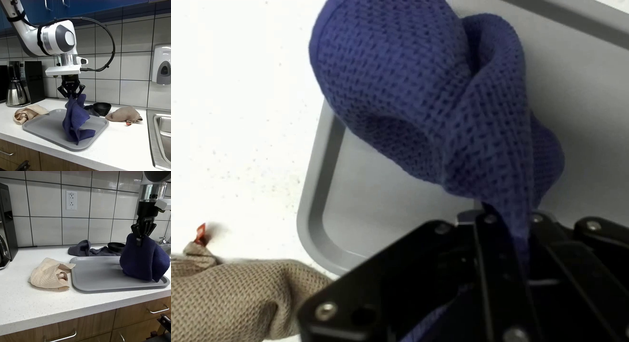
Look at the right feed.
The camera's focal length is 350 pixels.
Operator: If you measured from the camera, how much farther would the point at (234,146) be than the tray @ (622,142)? Measure in m.
Robot: 0.054
Operator: If you measured from the camera, how much farther would the point at (564,197) be than the point at (573,45)? Measure in m.
Robot: 0.050
Operator: If you measured from the camera, how much farther would the point at (226,113) be than the point at (496,188)? Measure in m.
Robot: 0.203
Operator: If you measured from the camera, how much farther would the point at (183,284) be than the point at (435,68)? Measure in m.
Robot: 0.205
